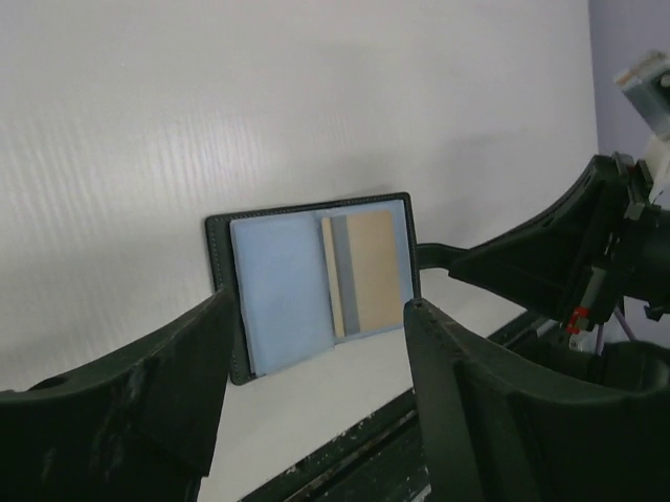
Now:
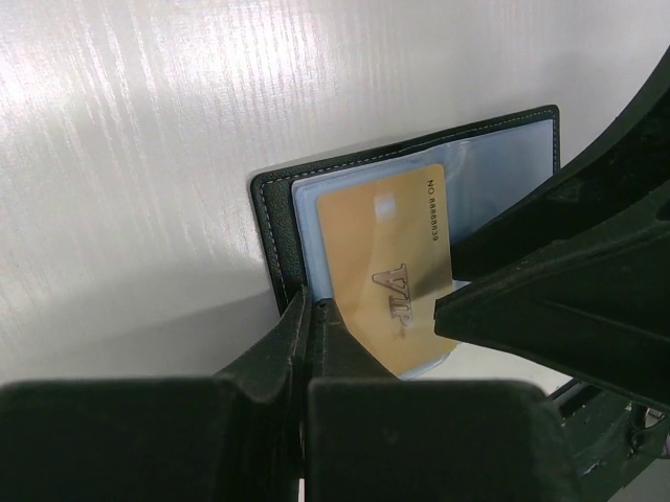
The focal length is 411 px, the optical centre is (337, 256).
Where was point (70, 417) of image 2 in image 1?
on the gripper
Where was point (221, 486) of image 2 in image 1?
on the gripper
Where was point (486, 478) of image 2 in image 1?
on the gripper
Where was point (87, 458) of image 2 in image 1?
on the gripper
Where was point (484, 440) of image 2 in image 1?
on the gripper
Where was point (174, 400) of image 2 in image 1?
on the gripper
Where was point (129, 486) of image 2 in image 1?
on the gripper
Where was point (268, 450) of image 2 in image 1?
on the gripper
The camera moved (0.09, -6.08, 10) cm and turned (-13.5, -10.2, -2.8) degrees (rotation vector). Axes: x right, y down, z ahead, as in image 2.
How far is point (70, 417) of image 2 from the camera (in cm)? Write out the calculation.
In image 1: it moves with the camera, so can't triangulate
Depth by eye ≈ 3.2 cm
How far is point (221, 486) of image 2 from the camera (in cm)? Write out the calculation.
In image 1: it moves with the camera, so can't triangulate
Depth by eye ≈ 3.8 cm
